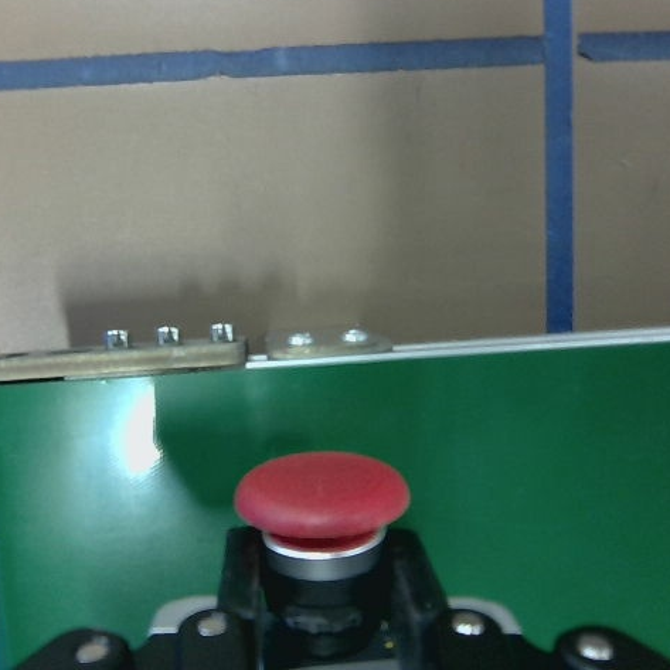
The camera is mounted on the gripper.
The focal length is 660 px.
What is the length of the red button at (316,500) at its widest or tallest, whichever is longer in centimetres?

4.0 cm end to end.

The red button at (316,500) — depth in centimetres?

14.6 cm, roughly.

